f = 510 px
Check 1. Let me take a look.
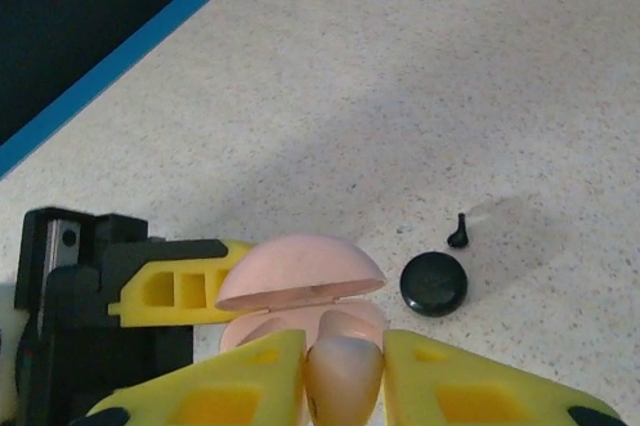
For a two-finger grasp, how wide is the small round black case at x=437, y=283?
0.048 m.
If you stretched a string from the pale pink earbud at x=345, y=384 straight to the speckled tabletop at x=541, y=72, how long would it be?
0.460 m.
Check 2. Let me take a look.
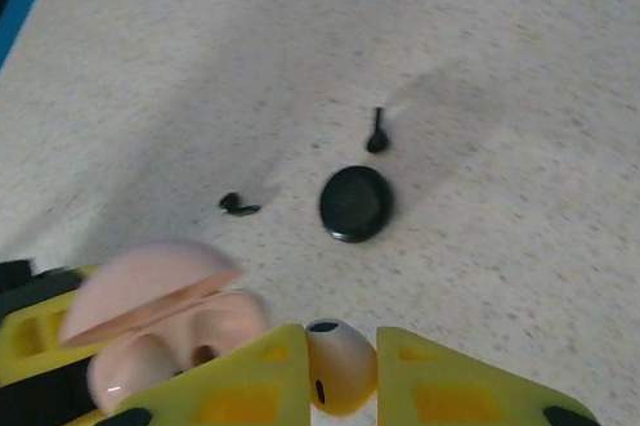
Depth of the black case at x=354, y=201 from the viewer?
0.312 m.
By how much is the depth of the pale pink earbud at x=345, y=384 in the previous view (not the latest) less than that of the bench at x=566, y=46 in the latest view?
0.213 m.
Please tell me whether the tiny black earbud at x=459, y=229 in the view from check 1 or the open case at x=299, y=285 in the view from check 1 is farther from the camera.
The tiny black earbud.
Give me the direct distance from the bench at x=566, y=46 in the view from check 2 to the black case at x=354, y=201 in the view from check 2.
0.156 m.
